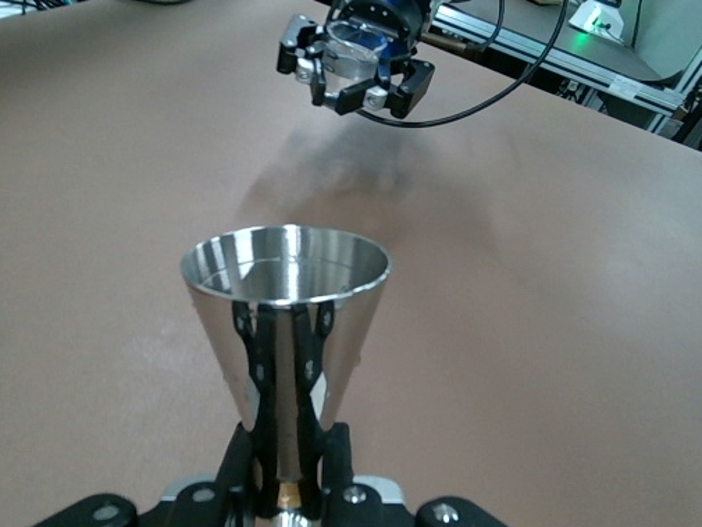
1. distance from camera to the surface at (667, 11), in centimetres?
Approximately 205 cm.
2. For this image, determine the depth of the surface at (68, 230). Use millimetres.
348 mm from the camera.
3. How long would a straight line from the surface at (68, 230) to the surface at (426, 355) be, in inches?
I get 10 in.
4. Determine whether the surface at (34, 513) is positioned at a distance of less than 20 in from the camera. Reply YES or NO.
YES
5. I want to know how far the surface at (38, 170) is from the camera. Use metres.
Depth: 0.39 m.
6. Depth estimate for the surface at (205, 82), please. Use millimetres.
Roughly 611 mm.
